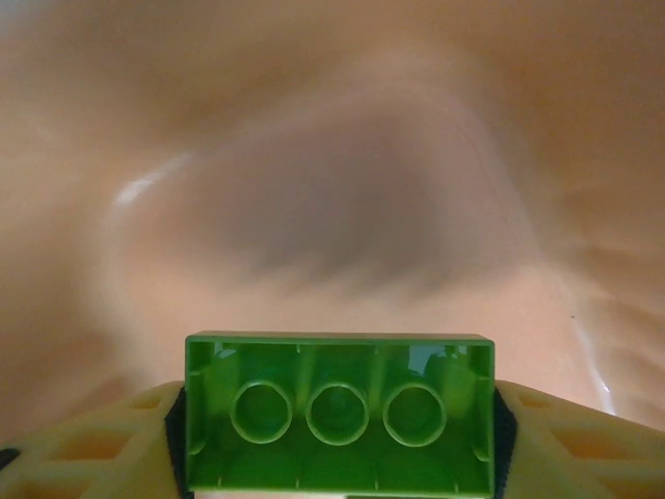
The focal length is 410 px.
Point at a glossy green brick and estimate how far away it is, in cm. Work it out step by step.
Pixel: (338, 411)
Edge pixels: (187, 413), (492, 416)
Span in pixels = √((492 - 187)² + (416 - 413)²) = 305 px
True span ≈ 6.2 cm
Distance = focal length × true span / span in pixels = 410 × 6.2 / 305 = 8.3 cm
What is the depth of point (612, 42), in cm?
10.0
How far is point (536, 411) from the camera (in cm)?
7.4
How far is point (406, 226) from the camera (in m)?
0.116
